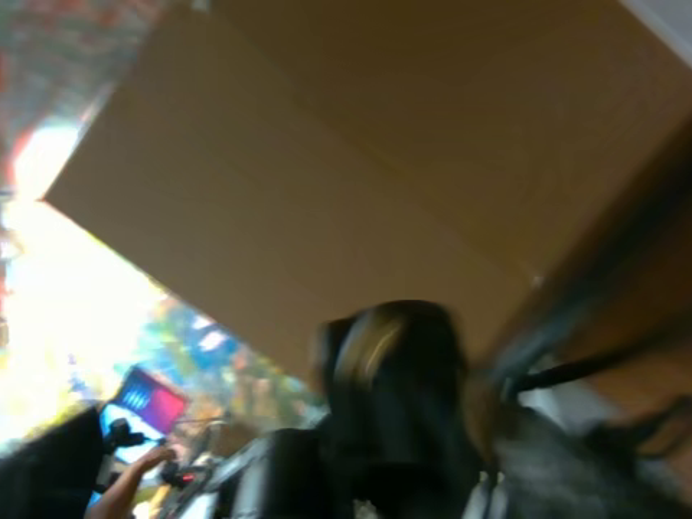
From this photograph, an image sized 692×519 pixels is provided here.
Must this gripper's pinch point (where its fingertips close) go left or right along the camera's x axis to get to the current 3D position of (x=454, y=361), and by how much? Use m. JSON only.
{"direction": "right", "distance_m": 0.054}

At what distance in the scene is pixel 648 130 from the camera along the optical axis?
792 mm

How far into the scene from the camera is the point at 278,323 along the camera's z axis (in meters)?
0.817

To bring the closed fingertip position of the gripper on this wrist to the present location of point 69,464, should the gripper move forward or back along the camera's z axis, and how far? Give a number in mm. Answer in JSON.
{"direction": "back", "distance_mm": 25}

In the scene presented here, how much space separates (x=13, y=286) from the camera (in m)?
2.138

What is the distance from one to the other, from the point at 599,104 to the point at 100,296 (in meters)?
2.188

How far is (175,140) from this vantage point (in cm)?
73.1

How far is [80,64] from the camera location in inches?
75.77

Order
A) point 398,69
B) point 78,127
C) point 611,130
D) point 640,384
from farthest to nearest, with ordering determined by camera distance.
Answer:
point 78,127
point 611,130
point 398,69
point 640,384

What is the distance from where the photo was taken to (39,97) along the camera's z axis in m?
1.938

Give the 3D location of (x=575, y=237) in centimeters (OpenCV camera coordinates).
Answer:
(39.0, -3.8, 81.9)

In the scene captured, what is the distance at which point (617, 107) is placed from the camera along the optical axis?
0.781 metres

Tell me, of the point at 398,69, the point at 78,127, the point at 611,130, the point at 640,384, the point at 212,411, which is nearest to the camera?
the point at 640,384

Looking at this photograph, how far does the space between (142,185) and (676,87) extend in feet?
2.895

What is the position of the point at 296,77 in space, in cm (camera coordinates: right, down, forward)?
(-7.8, -28.4, 72.3)

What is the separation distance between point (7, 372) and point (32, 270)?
22.35 inches

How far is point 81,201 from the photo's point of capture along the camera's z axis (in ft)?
2.443

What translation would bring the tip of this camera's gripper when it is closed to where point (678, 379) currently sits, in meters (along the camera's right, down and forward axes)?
(0.365, 0.096, 0.432)

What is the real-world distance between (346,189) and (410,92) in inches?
7.12

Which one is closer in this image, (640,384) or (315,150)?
(640,384)

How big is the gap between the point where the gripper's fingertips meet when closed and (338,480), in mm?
150

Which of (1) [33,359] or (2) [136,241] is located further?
(1) [33,359]

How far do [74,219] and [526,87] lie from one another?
30.28 inches

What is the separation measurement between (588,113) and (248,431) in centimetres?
201.4

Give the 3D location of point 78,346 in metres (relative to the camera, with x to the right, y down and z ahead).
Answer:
(-1.340, 0.437, 2.254)

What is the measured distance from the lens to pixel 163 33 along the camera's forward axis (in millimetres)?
689

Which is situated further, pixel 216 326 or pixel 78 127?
pixel 78 127
